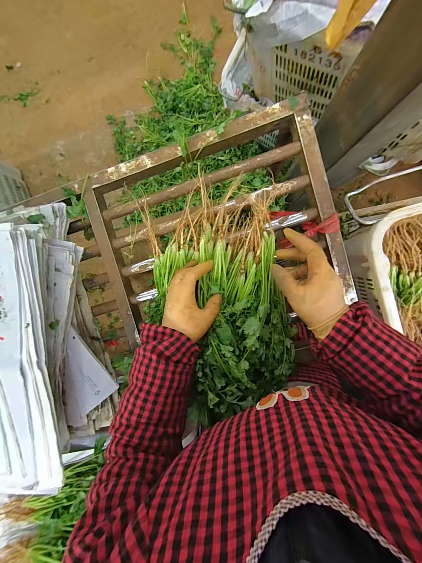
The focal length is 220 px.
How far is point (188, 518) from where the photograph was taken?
180mm

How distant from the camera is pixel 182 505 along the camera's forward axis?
192 millimetres

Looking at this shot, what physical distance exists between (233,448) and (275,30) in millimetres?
799

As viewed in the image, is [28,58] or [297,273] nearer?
[297,273]

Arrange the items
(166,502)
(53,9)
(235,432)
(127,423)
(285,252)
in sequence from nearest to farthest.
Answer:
(166,502) < (235,432) < (127,423) < (285,252) < (53,9)

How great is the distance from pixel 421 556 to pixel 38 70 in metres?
2.111

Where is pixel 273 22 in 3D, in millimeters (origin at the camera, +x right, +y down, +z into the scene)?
(138, -575, 498)

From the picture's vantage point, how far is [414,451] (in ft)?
0.617

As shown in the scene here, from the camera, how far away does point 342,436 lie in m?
0.197

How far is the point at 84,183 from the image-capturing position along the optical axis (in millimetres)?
428

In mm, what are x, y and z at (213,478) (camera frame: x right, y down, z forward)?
(3, 181, 206)

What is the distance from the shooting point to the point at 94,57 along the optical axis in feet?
4.012

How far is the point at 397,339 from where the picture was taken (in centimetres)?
27.5

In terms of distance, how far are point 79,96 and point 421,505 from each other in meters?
1.869

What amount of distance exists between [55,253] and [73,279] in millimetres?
52

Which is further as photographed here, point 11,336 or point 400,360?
point 11,336

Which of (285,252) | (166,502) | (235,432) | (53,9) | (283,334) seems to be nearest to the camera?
(166,502)

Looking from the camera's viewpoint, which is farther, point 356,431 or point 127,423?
point 127,423

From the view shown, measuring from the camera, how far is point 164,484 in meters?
0.221

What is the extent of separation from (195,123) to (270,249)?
104.7 cm

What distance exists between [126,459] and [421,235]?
0.717 metres

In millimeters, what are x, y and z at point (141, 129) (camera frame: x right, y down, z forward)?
(-380, -829, 1227)

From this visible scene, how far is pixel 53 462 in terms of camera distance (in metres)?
0.342
